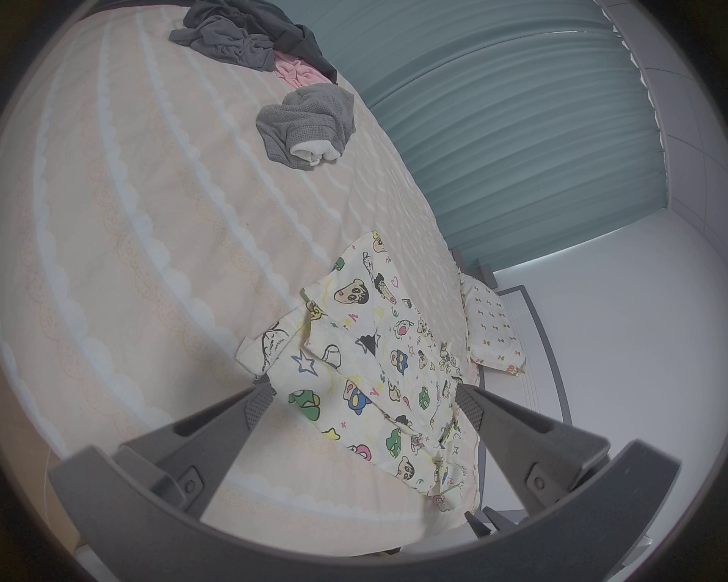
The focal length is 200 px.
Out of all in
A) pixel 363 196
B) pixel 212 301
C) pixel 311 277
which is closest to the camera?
pixel 212 301

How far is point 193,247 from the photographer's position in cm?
12.7

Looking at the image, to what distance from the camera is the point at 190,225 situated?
4.99 inches

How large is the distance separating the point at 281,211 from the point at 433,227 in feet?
3.397

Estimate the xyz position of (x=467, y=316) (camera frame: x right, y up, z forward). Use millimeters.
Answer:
(592, -140, 1019)

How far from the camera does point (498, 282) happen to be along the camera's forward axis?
4.815 feet

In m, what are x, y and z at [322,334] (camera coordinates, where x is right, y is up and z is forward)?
(-0.035, -0.038, 0.170)

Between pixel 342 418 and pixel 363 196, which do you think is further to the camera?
pixel 363 196

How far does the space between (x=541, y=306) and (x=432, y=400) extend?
51.01 inches

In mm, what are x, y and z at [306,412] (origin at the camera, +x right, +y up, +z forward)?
(-50, -109, 156)

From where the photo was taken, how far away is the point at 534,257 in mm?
1394

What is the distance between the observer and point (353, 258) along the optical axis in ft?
0.974

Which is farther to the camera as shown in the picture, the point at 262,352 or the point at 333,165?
the point at 333,165

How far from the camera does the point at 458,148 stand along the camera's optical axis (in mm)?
1093

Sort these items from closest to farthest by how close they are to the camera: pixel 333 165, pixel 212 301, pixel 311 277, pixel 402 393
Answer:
pixel 212 301, pixel 311 277, pixel 402 393, pixel 333 165

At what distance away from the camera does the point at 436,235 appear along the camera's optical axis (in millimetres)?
1045

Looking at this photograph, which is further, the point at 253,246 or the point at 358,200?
the point at 358,200

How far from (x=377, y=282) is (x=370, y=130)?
76.9 cm

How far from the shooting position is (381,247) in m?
0.361

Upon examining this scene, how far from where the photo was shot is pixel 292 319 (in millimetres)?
179

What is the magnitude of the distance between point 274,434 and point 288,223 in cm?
21.9

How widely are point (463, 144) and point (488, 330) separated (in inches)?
48.43

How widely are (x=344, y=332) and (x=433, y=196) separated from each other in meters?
1.522
